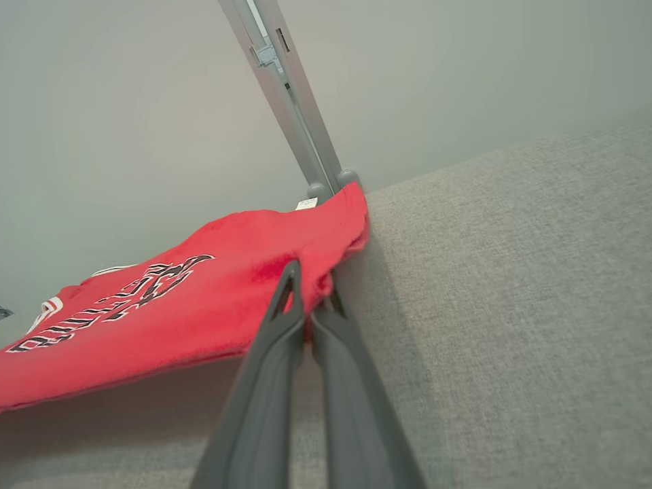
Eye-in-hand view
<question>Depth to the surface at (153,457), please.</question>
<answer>approx. 7.1 in</answer>
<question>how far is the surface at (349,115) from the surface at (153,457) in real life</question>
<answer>approx. 18.6 in</answer>
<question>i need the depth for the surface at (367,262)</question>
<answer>approx. 9.4 in</answer>
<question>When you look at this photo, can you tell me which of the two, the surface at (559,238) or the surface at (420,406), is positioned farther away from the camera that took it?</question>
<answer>the surface at (559,238)</answer>
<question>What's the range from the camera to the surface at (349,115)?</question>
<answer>approx. 20.0 in</answer>
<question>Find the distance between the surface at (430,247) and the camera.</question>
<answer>approx. 9.0 in</answer>
